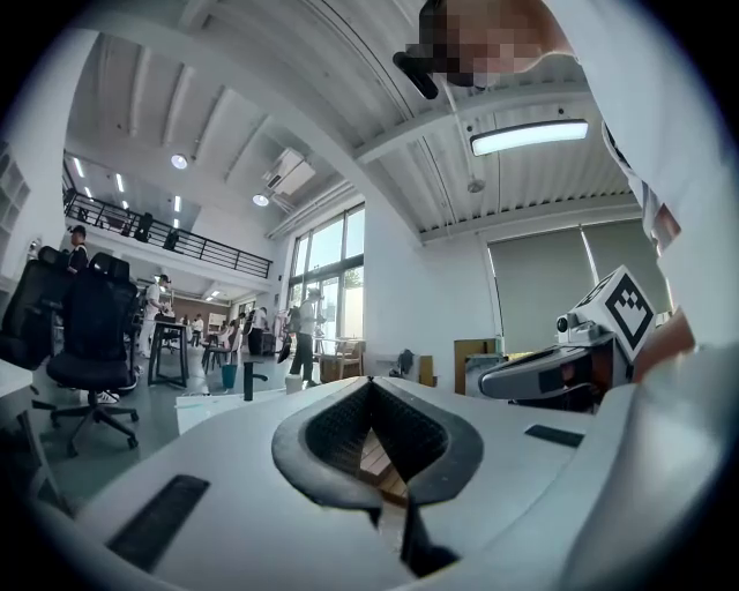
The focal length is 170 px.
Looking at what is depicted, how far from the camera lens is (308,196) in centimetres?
606.2

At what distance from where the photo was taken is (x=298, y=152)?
4.072m

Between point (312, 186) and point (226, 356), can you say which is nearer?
point (226, 356)

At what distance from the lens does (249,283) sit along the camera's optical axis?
6227 millimetres

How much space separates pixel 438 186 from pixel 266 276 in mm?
7432

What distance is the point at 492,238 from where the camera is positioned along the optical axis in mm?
2690

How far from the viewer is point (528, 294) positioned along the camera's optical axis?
2.271m

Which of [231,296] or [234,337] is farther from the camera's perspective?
[231,296]

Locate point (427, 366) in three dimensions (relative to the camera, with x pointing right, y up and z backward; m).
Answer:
(1.028, -1.315, -2.833)

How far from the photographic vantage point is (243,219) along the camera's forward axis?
608.6 cm

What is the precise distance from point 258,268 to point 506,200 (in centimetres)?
839.1

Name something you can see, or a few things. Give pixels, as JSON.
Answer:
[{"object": "basin", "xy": [214, 406]}]

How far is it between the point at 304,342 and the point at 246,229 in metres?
6.532

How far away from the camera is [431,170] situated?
193.1 centimetres

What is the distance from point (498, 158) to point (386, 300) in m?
3.047

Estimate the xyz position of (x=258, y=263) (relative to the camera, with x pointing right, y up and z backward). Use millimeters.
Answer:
(-4818, 1221, -6757)

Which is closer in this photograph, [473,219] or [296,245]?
[473,219]

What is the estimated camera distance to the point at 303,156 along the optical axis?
13.858ft
